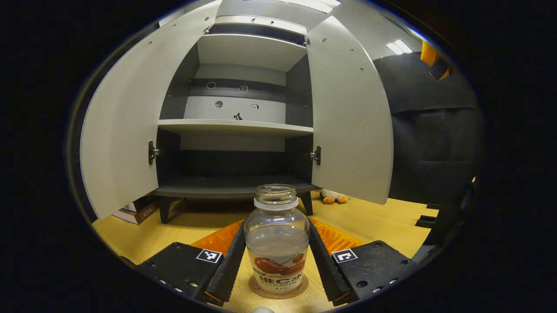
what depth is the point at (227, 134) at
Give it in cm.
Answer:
49.0
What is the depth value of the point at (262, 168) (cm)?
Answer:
63.5
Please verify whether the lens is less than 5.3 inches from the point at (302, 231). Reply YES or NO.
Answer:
YES
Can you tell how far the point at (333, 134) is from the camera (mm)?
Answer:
328
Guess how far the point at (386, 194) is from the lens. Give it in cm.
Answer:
19.4
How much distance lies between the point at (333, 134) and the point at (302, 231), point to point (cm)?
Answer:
28.6
